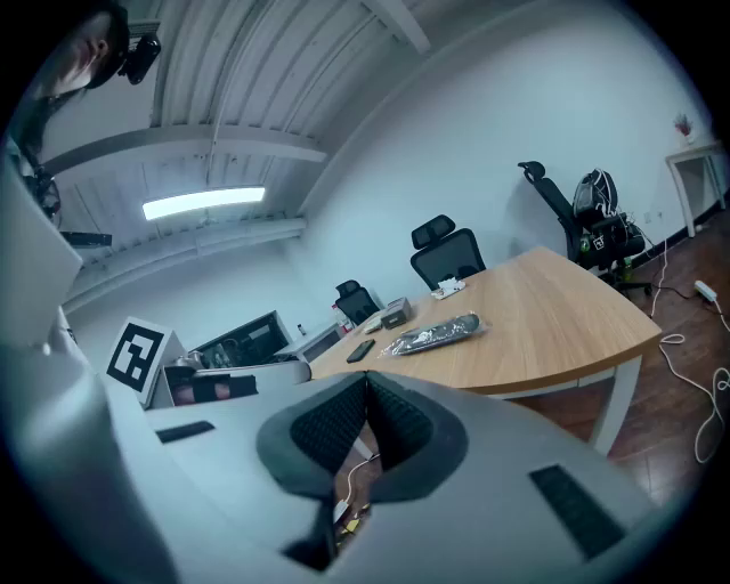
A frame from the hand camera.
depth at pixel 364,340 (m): 0.85
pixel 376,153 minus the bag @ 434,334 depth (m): 1.21
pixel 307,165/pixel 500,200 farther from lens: pixel 307,165
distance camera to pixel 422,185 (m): 1.53
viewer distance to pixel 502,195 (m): 1.15
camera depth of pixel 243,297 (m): 2.47
